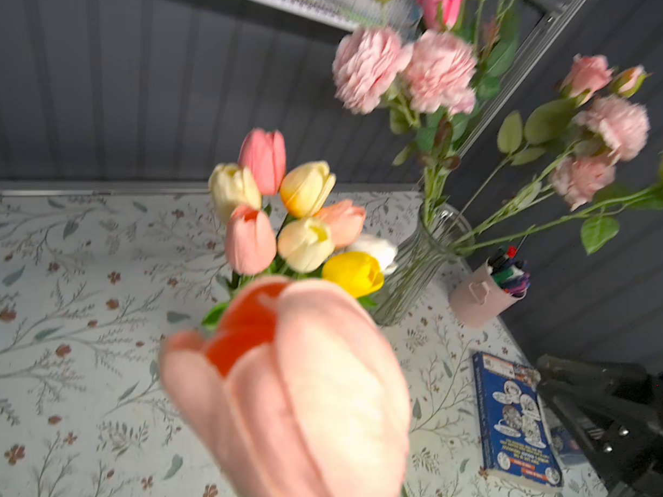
- If the blue-covered book and the pink tulip at (287, 447) traded places in a tray, with the blue-covered book moving to where the pink tulip at (287, 447) is, which way in the image would the blue-covered book move, right or left?
- Left
- With columns numbered from the right edge, is the column shift that would bring the blue-covered book to the centre negative or positive?
- Positive
- Answer false or true: the yellow tulip at (306, 188) would be the shorter one if set beside the blue-covered book.
- True
- When carrying the blue-covered book past obstacles, does the arm need less clearance than with the yellow tulip at (306, 188)?
- No
